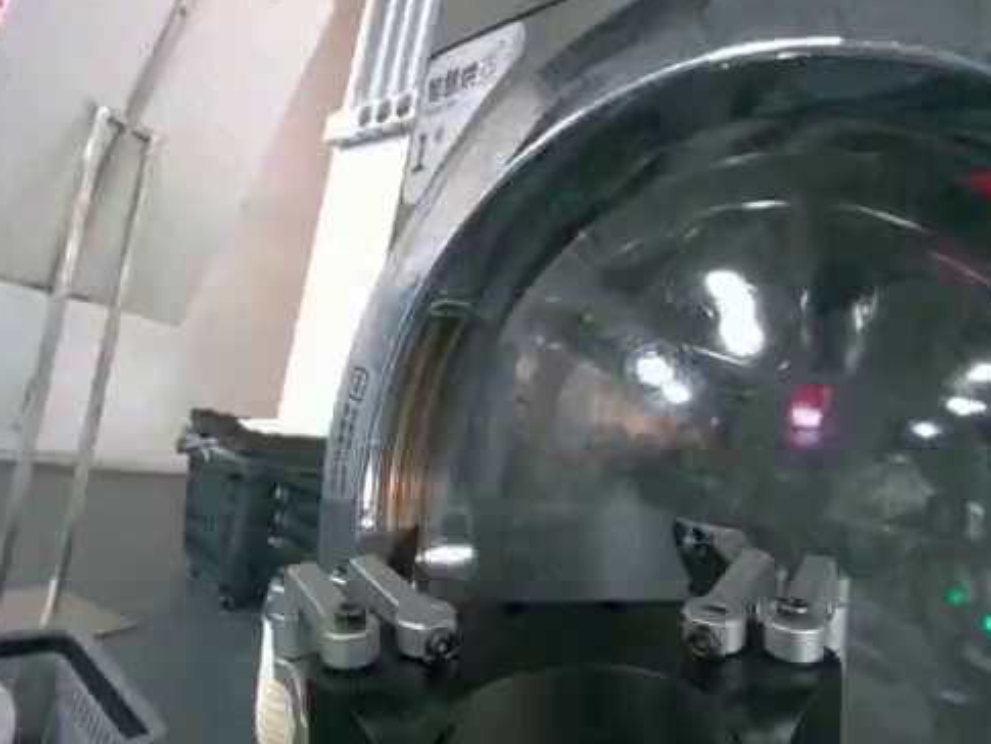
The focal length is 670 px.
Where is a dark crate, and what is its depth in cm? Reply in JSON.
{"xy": [260, 514], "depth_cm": 156.9}
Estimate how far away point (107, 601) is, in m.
1.485
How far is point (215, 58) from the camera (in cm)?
146.9
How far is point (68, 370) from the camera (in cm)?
280.4
